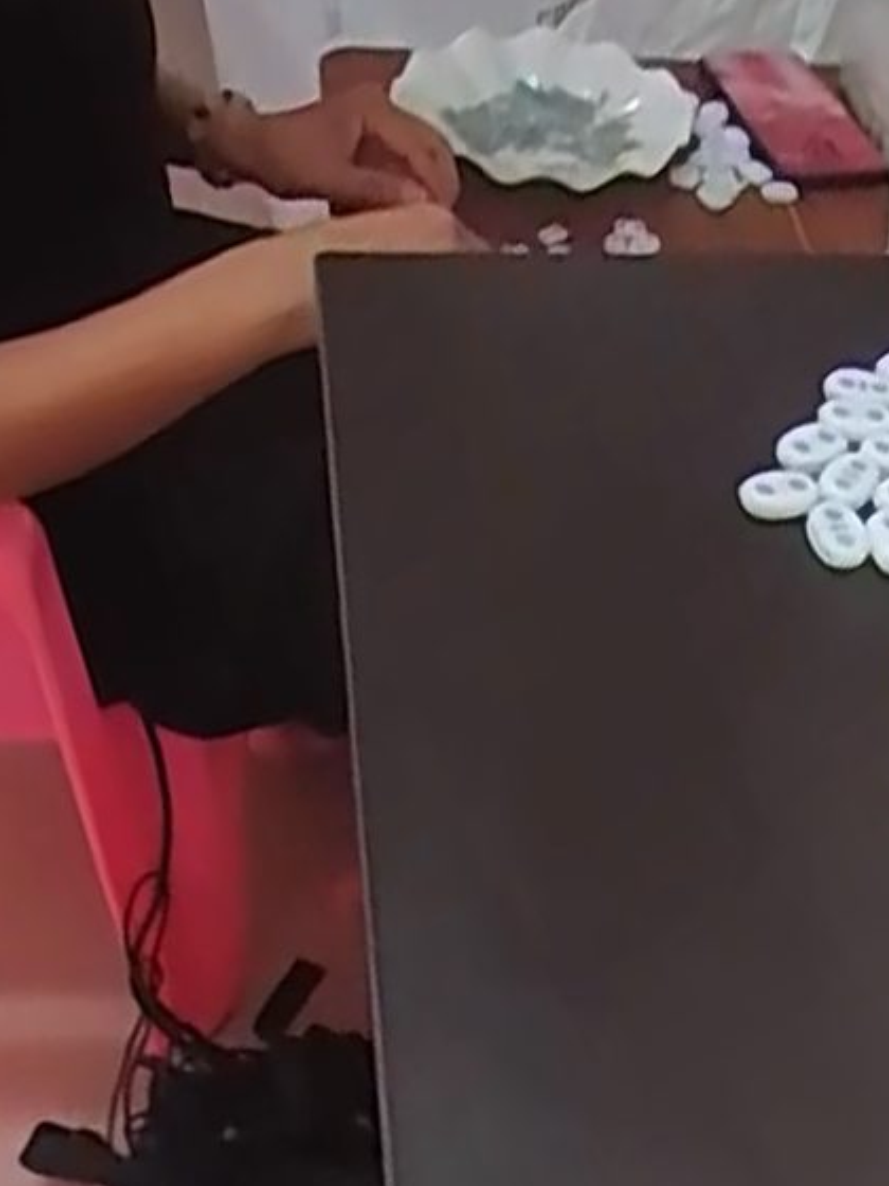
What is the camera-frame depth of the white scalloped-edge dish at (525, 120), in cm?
95.1
